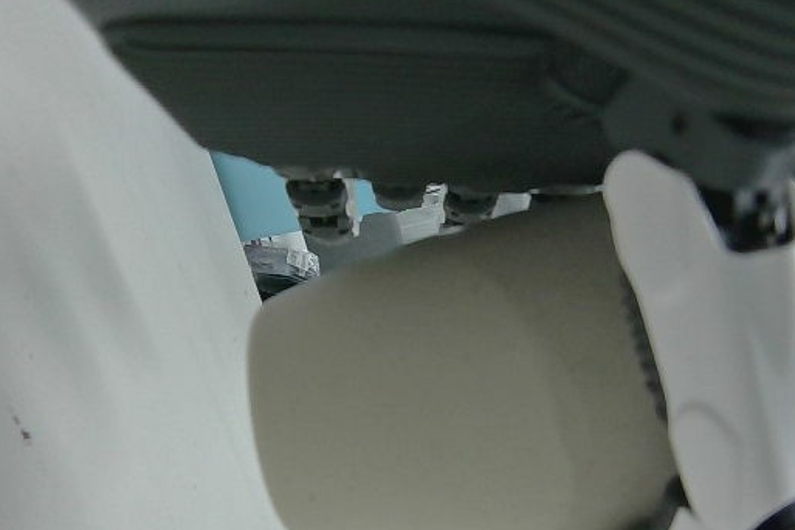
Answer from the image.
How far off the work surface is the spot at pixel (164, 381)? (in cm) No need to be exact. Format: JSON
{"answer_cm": 0}

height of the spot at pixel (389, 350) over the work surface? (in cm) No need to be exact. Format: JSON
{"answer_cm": 13}

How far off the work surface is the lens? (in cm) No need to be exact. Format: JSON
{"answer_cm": 14}

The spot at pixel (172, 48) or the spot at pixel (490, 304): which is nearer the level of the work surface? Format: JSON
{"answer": "spot at pixel (172, 48)"}

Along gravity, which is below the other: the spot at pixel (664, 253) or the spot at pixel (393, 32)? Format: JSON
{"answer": "spot at pixel (393, 32)"}

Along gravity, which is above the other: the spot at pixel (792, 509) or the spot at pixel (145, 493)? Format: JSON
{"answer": "spot at pixel (792, 509)"}

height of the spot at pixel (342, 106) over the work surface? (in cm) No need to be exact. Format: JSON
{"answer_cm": 14}

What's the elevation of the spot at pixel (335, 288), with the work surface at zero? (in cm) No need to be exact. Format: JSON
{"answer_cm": 12}

